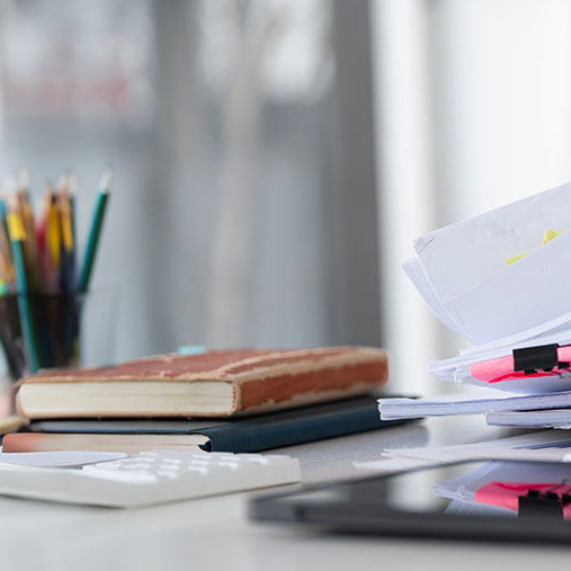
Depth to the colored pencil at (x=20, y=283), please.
Its depth is about 105.5 cm.
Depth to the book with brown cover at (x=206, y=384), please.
Its depth is about 91.2 cm.
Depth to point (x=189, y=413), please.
Its depth is about 91.5 cm.
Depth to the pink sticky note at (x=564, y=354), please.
Its depth is about 80.3 cm.
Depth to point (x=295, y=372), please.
Its depth is about 96.6 cm.
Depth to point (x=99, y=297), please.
Its depth is about 109.6 cm.
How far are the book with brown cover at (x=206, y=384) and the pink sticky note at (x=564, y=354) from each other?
It comes to 22.0 cm.
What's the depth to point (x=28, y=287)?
Close to 105.7 cm.
